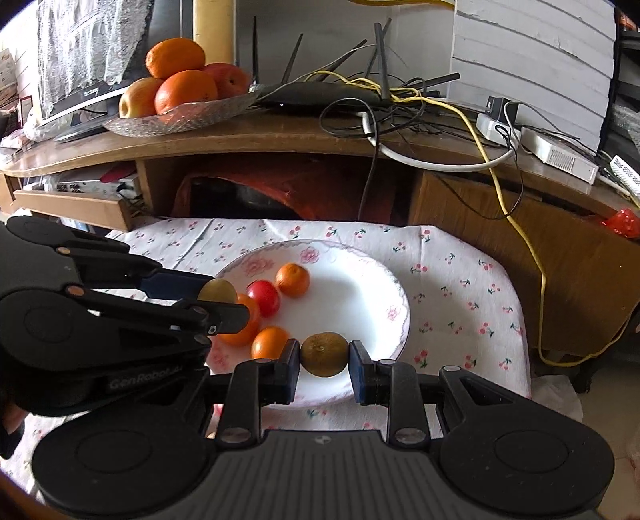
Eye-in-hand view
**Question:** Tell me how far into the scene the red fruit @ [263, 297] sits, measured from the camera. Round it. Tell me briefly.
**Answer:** Maybe 25cm.

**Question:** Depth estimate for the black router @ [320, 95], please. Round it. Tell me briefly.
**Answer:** 38cm, roughly.

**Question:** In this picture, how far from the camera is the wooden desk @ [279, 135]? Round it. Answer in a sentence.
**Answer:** That's 30cm.

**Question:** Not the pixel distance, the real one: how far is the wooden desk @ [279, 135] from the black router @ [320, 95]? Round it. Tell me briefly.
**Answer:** ~15cm

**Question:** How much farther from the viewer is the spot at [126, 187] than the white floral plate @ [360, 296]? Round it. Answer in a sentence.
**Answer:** My estimate is 12cm.

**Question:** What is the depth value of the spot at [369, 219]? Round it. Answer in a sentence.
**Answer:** It's about 45cm away.

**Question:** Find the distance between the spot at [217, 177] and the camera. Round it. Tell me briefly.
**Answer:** Around 42cm.

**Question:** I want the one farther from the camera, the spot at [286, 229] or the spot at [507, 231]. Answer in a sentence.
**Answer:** The spot at [286, 229] sits farther back.

